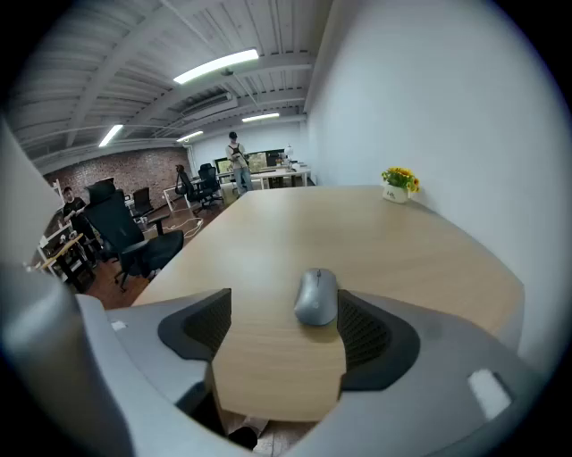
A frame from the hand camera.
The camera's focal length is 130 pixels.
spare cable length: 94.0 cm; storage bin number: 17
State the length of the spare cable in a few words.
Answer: 94.0 cm
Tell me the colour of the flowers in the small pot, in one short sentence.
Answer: The flowers are yellow.
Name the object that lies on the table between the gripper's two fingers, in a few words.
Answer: A computer mouse
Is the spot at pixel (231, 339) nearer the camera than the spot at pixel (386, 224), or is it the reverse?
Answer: the spot at pixel (231, 339)
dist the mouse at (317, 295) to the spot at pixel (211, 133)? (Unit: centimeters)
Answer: 690.4 centimeters
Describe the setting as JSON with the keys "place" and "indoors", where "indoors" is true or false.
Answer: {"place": "office", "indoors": true}
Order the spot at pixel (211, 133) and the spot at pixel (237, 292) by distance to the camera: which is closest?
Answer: the spot at pixel (237, 292)
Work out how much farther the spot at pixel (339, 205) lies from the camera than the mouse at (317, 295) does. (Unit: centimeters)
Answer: 38.9 centimeters
